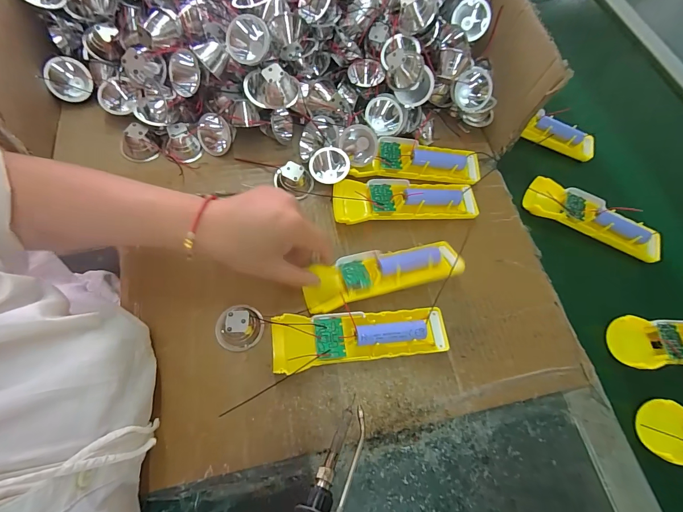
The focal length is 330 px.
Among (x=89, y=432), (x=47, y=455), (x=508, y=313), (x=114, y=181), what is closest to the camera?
(x=47, y=455)

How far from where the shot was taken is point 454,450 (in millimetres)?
292

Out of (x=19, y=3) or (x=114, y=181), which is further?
(x=19, y=3)

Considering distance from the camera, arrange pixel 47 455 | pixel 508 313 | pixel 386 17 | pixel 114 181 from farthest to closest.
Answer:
1. pixel 386 17
2. pixel 508 313
3. pixel 114 181
4. pixel 47 455

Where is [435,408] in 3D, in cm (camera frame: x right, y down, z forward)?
(8.4, 13.6, 30.0)

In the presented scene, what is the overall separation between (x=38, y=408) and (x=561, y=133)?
55.4 centimetres

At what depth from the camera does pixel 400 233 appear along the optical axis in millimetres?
368

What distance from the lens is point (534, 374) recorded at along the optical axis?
31.1 cm

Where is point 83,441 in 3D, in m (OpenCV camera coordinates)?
(-0.147, 0.106, 0.191)

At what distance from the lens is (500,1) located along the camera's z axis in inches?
14.48

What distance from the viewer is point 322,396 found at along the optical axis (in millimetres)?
300

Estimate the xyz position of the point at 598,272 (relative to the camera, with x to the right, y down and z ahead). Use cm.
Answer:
(32.1, 2.0, 41.8)

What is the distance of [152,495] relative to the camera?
26.3cm

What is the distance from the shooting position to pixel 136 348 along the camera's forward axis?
258mm

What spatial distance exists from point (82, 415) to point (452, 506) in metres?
0.277

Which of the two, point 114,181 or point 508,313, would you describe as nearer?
point 114,181

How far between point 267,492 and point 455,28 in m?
0.484

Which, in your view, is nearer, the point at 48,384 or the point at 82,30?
the point at 48,384

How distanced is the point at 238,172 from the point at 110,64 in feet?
0.555

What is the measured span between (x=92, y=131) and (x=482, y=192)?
1.448ft

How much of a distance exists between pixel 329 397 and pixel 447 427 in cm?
10.8

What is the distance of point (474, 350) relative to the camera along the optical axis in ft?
1.053

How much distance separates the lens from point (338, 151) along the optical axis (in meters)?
0.367
